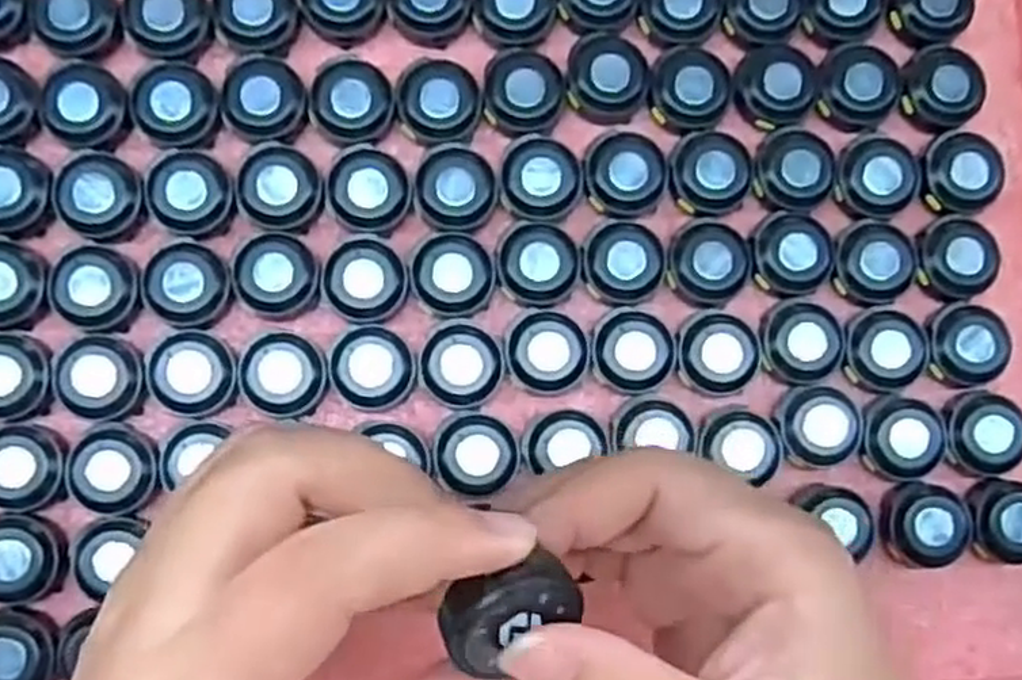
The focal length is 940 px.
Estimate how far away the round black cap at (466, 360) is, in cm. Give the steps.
Opposite edges: (461, 323), (461, 406)
Actual span ≈ 2.9 cm
Span in the image = 406 - 323 = 83 px
Distance = focal length * actual span / span in the image = 940 * 2.9 / 83 = 32.8 cm
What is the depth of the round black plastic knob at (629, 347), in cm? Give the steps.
Opposite edges: (594, 351), (674, 351)
Actual span ≈ 2.8 cm
Span in the image = 674 - 594 = 80 px
Distance = focal length * actual span / span in the image = 940 * 2.8 / 80 = 32.9 cm
